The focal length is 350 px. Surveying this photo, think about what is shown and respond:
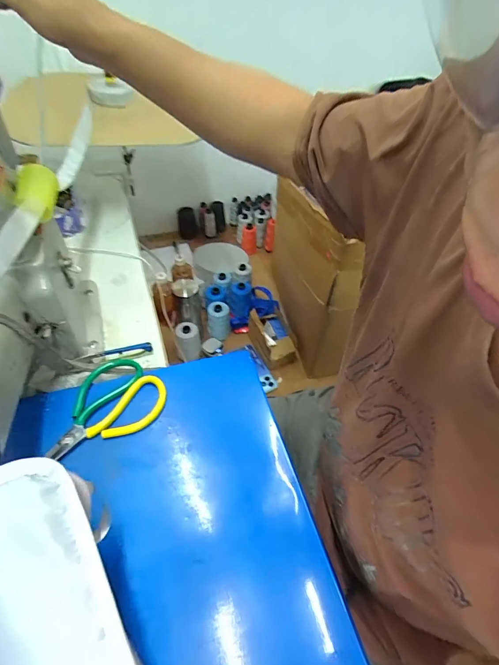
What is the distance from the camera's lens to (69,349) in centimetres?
46.6

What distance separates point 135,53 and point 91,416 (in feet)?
1.279

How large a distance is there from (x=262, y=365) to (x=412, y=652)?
0.679 metres

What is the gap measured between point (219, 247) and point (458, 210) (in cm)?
111.0

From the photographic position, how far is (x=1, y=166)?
0.384 metres

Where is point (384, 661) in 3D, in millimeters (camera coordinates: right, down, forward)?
(162, 394, 418)

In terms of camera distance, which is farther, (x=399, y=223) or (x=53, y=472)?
(x=399, y=223)

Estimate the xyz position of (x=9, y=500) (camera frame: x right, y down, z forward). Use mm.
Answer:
(-160, 112, 233)

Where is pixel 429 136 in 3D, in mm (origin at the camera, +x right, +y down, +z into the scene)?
(136, -148, 264)

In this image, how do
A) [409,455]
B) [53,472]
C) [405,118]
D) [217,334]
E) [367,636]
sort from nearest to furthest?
[53,472], [405,118], [409,455], [367,636], [217,334]

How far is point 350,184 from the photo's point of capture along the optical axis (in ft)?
1.130

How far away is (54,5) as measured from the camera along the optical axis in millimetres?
305

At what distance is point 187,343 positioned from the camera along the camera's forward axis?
97.3cm

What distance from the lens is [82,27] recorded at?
0.333 meters

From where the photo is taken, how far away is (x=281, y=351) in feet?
3.264

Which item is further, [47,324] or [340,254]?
[340,254]

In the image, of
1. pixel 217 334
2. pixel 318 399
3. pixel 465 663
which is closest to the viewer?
pixel 465 663

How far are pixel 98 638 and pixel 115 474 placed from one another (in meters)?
0.182

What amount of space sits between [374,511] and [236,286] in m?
0.822

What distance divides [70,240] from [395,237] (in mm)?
616

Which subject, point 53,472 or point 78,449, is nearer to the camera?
point 53,472

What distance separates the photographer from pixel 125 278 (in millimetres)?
644

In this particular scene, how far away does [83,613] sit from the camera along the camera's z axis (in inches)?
9.17
